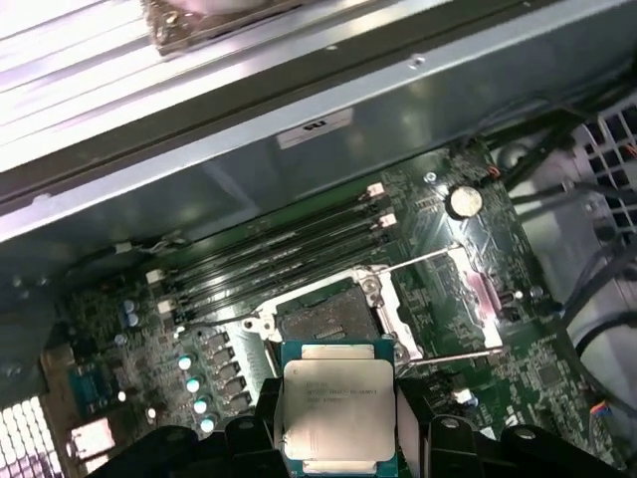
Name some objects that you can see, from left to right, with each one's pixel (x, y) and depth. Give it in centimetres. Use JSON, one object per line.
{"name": "green motherboard", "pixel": [148, 340], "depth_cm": 25.7}
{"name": "black cable", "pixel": [153, 245], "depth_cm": 23.6}
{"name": "black cable", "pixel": [190, 326], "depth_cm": 25.6}
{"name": "black cable", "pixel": [541, 98], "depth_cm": 23.1}
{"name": "black cable", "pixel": [553, 191], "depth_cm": 27.4}
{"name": "black cable", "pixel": [563, 104], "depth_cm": 24.8}
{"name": "black cable", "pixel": [567, 348], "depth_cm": 24.2}
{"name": "black cable", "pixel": [605, 97], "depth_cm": 24.1}
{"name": "black cable", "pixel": [607, 250], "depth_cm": 26.8}
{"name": "black cable", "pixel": [617, 264], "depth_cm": 19.5}
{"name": "black cable", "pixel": [629, 318], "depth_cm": 26.1}

